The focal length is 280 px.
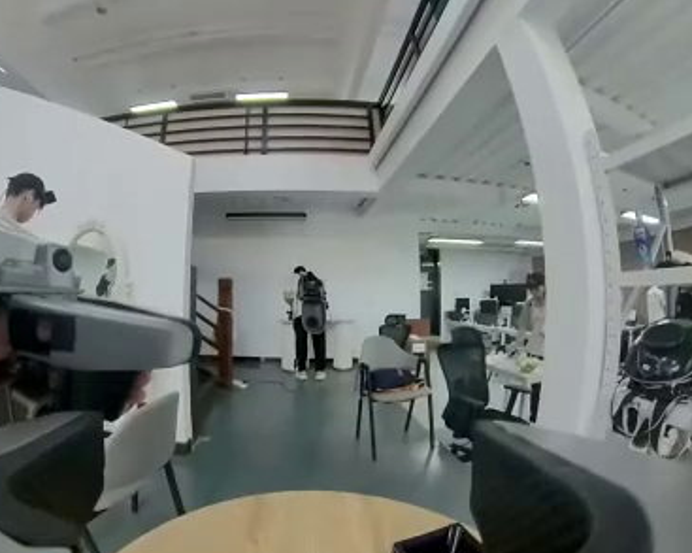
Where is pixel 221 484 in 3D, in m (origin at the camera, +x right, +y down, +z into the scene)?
(-0.669, 1.226, 1.333)

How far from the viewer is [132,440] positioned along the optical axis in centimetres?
57.3

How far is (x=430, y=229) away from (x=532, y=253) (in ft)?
9.477

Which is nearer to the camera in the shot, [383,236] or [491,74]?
[491,74]

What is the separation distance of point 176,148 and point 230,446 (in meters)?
3.639

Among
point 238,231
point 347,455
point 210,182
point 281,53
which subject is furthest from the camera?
point 281,53

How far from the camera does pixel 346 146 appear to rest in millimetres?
3590

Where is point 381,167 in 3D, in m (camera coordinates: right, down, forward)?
(0.433, -1.237, 3.229)

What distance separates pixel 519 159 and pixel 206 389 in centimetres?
433.5

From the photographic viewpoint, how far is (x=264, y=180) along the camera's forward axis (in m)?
3.298

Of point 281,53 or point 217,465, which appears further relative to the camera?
point 281,53

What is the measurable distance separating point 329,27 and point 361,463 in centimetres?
649.7

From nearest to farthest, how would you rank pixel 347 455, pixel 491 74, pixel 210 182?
pixel 491 74
pixel 347 455
pixel 210 182

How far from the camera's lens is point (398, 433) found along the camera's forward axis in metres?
2.225

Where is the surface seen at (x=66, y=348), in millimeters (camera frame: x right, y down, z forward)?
(-135, 36, 97)

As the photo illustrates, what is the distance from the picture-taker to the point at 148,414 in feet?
2.009

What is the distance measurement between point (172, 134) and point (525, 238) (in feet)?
22.212

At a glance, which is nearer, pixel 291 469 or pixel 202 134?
pixel 291 469

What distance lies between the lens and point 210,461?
1548 millimetres

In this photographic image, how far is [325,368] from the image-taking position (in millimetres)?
3938

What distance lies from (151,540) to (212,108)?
14.027ft

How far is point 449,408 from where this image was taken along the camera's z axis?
2092 millimetres

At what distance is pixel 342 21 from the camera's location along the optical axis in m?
4.350
